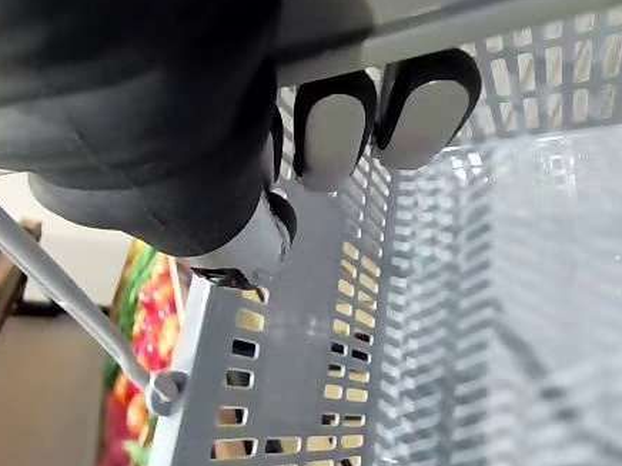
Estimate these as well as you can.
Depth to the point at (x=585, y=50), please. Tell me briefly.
Close to 26.2 cm.
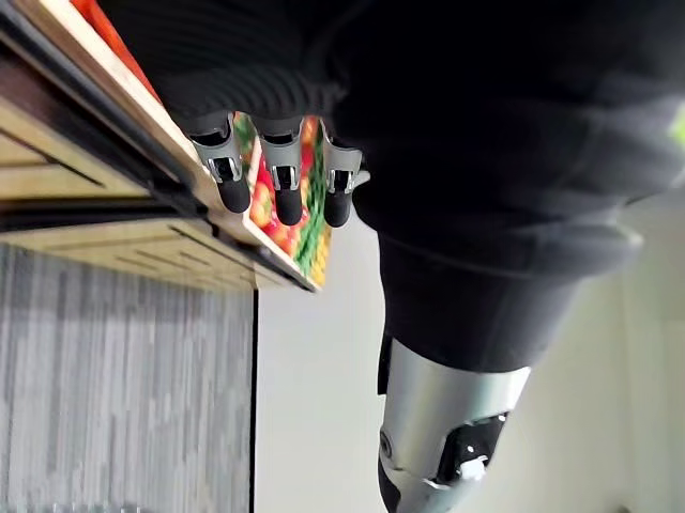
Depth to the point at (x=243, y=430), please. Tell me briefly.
Close to 200.0 cm.
